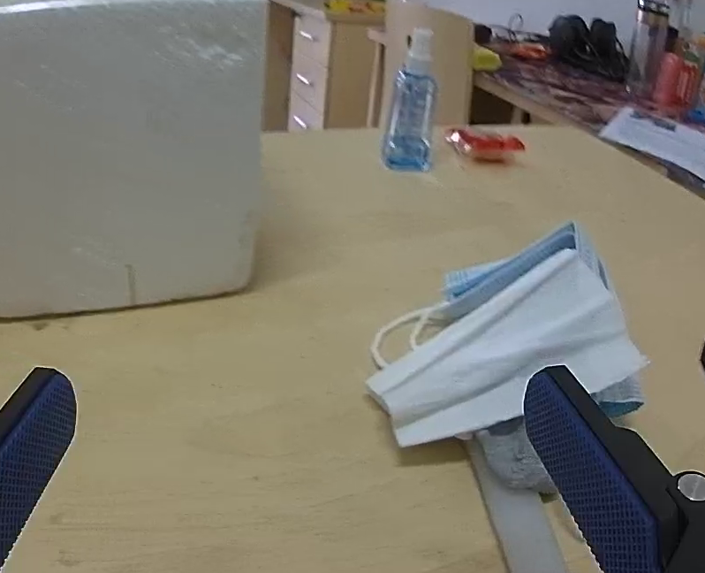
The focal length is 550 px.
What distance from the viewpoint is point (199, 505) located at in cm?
19.2

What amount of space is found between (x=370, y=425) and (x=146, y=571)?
0.12m

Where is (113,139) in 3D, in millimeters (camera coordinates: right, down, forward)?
(-109, -65, 224)

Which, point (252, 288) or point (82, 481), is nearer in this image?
point (82, 481)

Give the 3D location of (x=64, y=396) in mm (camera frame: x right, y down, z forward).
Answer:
(-58, 24, 99)

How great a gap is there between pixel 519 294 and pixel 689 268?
26.1 cm

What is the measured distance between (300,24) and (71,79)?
180.8 centimetres

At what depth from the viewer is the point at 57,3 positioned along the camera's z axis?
0.18 m

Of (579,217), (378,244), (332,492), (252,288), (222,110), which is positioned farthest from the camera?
(579,217)

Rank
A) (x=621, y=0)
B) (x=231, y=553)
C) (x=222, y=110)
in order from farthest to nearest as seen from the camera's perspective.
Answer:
(x=621, y=0) → (x=222, y=110) → (x=231, y=553)

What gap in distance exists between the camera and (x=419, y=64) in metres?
0.44

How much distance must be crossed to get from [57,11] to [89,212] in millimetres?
98

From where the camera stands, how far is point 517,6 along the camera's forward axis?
1.54 metres

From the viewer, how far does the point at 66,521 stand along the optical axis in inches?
6.77

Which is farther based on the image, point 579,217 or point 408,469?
point 579,217

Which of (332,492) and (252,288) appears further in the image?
(252,288)

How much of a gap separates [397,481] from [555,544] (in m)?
0.07

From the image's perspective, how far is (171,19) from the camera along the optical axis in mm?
205

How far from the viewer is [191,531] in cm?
18.2

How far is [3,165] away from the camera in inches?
8.13

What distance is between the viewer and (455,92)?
38.52 inches

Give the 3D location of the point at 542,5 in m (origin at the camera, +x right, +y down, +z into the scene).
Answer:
(0.605, -0.832, 1.437)

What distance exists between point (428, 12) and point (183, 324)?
36.86 inches
